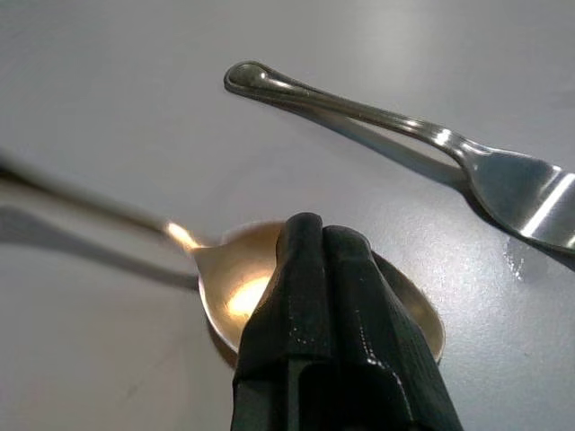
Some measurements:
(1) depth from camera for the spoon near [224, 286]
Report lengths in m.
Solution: 0.121 m.
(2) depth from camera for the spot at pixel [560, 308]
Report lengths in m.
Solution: 0.116 m.
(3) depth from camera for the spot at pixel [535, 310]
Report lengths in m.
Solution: 0.118 m.
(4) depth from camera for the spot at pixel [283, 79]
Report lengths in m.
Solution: 0.198 m.
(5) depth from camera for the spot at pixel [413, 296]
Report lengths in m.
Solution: 0.115 m.
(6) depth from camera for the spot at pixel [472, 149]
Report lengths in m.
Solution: 0.155 m.
